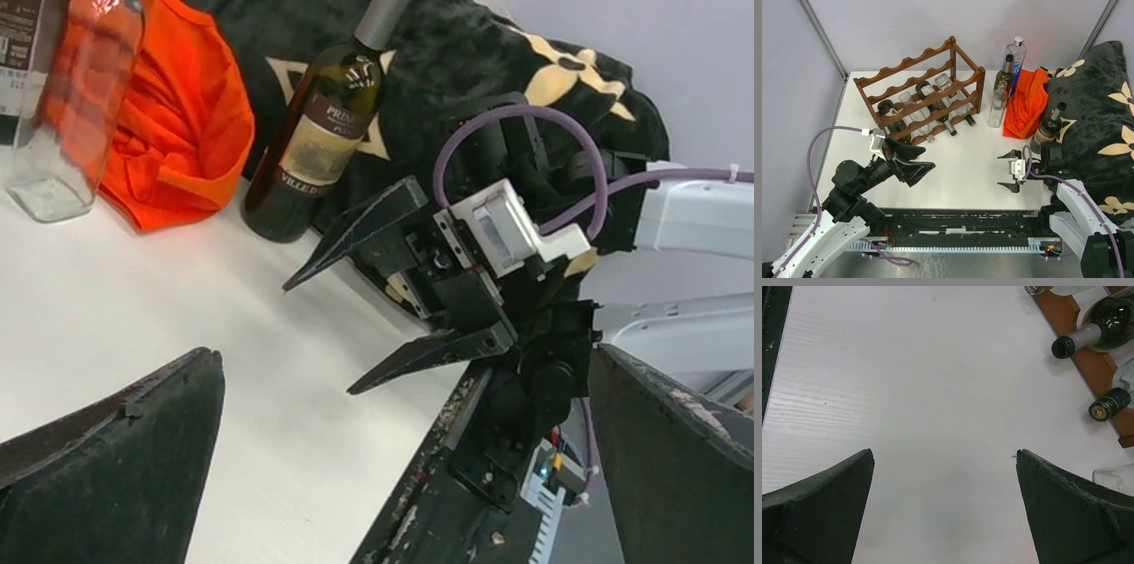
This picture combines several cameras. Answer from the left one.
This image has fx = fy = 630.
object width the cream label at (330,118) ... 2 inches
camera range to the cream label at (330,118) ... 22 inches
